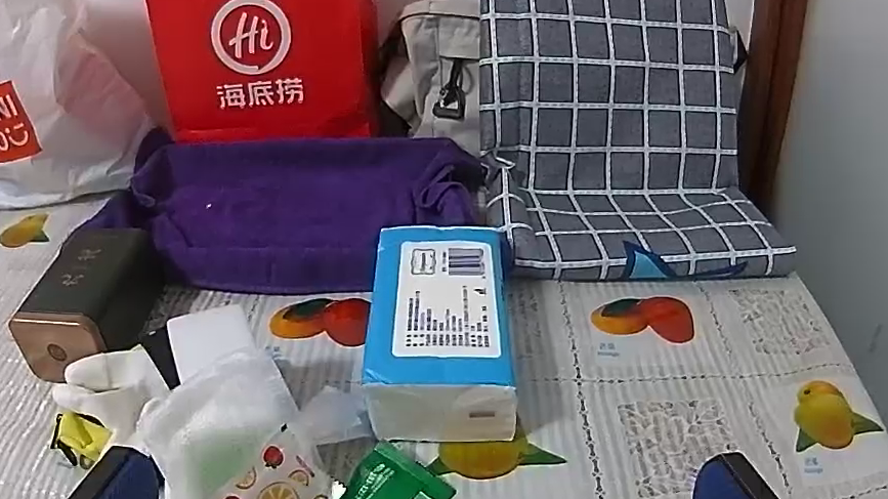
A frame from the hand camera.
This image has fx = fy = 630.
[request] Claim one: the grey checked cushion located at <604, 86> is longer than the blue box located at <439, 373>. Claim two: the grey checked cushion located at <604, 86> is shorter than the blue box located at <439, 373>. Which one can be rejected, claim one or claim two? Format: JSON
[reply] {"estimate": "claim two"}
[request] If you wanted to hide one of these under the other, which would go on top, the grey checked cushion located at <604, 86> or the blue box located at <439, 373>? Format: JSON
[reply] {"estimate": "the grey checked cushion"}
[request] Of the two sideways gaps around the red paper bag located at <262, 8>, is the gap to the left border the larger one? Format: JSON
[reply] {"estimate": "no"}
